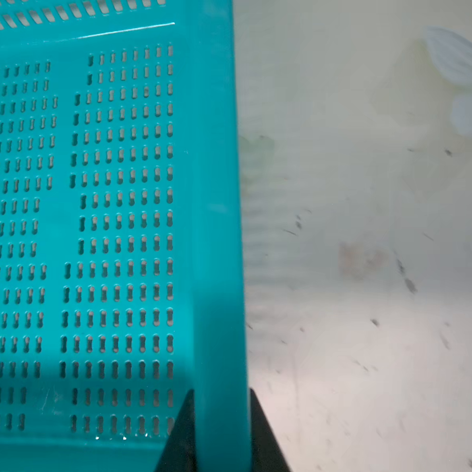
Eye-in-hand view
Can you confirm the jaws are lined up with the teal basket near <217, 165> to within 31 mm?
nope
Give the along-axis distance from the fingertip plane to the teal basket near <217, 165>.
Approx. 0.013 m.
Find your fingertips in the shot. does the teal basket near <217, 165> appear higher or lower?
Higher.
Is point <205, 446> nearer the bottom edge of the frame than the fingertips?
Yep.
